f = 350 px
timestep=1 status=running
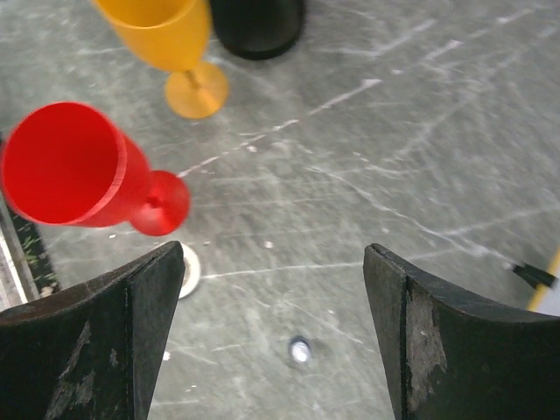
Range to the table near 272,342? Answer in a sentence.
The distance from the camera to the table near 272,342 comes out to 0.364 meters.
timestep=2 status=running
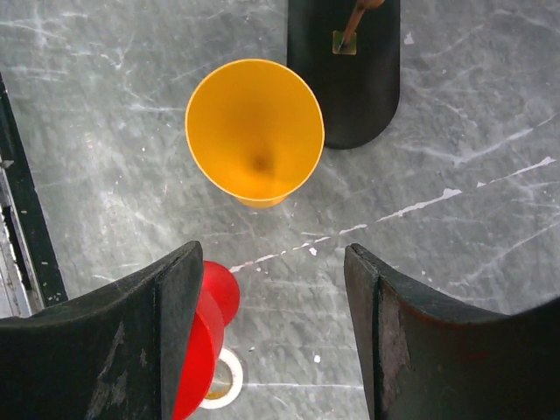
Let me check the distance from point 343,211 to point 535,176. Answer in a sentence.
Point 535,176 lies at a distance from point 343,211 of about 0.222 meters.
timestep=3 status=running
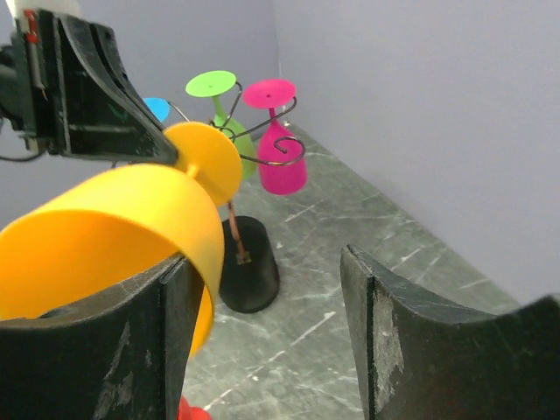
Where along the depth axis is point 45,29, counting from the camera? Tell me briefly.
The range from the camera to point 45,29 is 0.230 meters.
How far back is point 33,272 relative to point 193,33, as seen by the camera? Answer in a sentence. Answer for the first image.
The front-to-back separation from point 193,33 back to point 33,272 is 0.106 meters.
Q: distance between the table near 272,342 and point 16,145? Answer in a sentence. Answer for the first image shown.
The segment joining the table near 272,342 and point 16,145 has a length of 0.283 meters.
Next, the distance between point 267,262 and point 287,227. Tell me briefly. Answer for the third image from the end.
Between point 267,262 and point 287,227, the distance is 0.044 meters.
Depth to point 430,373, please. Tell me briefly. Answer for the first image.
The range from the camera to point 430,373 is 0.086 meters.
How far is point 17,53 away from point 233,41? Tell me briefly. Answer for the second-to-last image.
The Euclidean distance from point 17,53 to point 233,41 measures 0.229 meters.
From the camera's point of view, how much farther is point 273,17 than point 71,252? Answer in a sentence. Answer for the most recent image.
Taking point 71,252 as the reference, point 273,17 is farther away by 0.638 meters.
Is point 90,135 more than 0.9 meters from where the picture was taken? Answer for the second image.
nope
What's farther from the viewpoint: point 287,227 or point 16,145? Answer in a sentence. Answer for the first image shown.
Depth comparison of point 287,227 and point 16,145: the farther is point 287,227.
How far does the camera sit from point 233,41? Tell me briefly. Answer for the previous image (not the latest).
The distance between the lens and point 233,41 is 0.372 meters.
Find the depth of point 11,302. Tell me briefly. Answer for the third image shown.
The z-distance from the camera to point 11,302 is 0.136 meters.
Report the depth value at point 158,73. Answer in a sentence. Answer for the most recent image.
The distance from the camera to point 158,73 comes out to 0.719 meters.
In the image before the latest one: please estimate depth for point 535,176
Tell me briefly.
The distance between the lens and point 535,176 is 0.381 meters.
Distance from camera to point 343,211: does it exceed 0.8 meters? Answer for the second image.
nope
